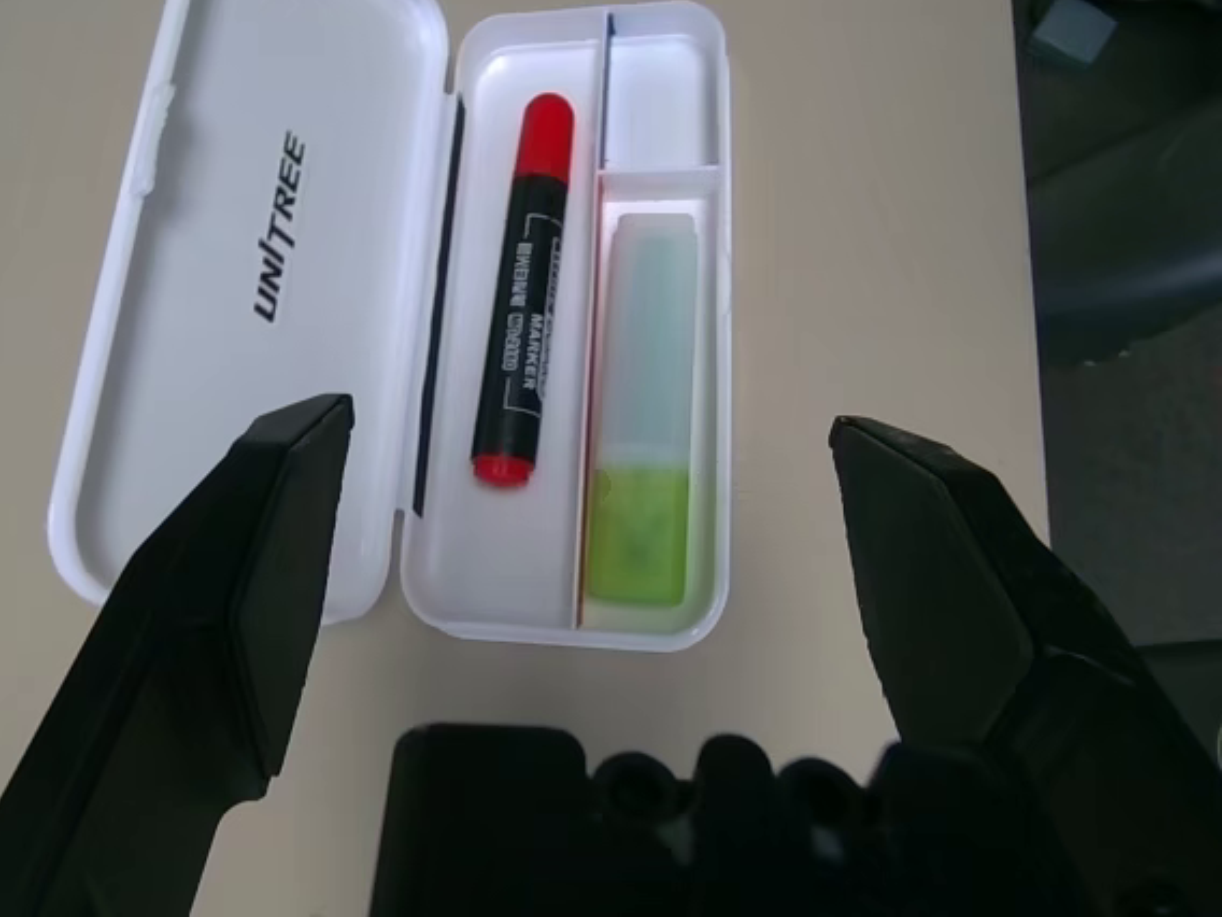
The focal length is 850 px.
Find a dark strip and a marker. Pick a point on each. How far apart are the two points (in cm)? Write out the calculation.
Dark strip: at (450, 205), depth ≈ 27.1 cm
Marker: at (521, 315), depth ≈ 24.3 cm
Offset in the image plane ≈ 4.4 cm
Depth offset = 27.1 − 24.3 = 2.8 cm
Straight-line distance = √(offset in the image plane² + depth offset²) = √(4.4² + 2.8²) = 5.2 cm
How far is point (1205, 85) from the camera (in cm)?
103.6
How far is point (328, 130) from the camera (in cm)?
24.2
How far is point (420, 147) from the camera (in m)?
0.270
